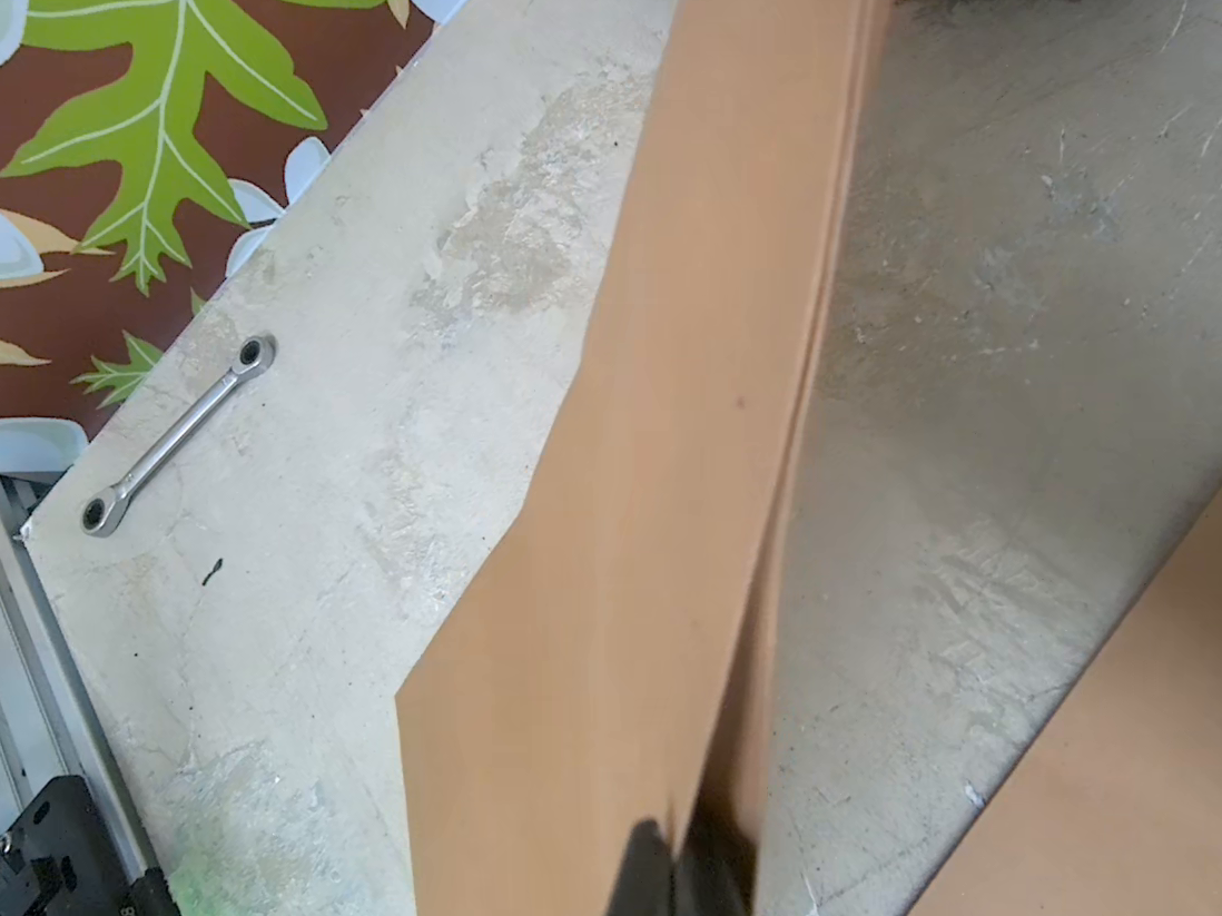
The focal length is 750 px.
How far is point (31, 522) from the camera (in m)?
0.439
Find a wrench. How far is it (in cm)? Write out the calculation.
Location: (102, 513)
Edges: (86, 531), (273, 342)
Apparent size = √((273 - 86)² + (531 - 342)²) = 266 px
Actual size ≈ 14.5 cm
Distance = focal length · actual size / apparent size = 750 · 14.5 / 266 = 40.9 cm
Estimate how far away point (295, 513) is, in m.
0.377
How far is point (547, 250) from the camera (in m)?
0.374
